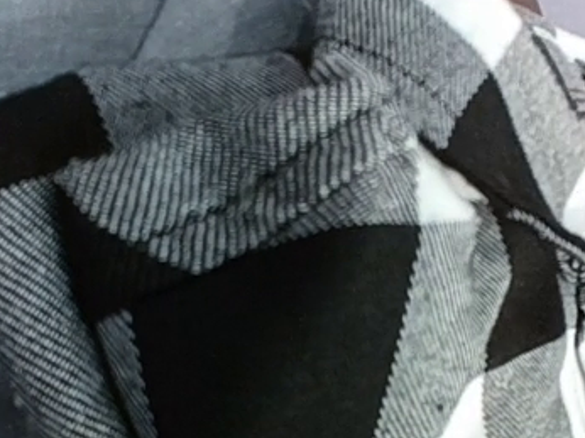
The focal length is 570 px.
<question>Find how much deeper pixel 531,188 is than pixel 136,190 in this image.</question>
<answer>3.2 centimeters more distance.</answer>
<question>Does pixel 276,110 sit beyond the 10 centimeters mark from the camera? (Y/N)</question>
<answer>N.</answer>
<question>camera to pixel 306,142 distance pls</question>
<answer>Its depth is about 7.0 centimeters.</answer>
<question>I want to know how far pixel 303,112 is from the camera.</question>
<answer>7.1 centimeters from the camera.</answer>
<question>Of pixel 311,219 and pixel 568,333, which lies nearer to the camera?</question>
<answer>Pixel 311,219 sits closer.</answer>
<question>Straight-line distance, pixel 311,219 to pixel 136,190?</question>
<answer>Approximately 2.1 centimeters.</answer>
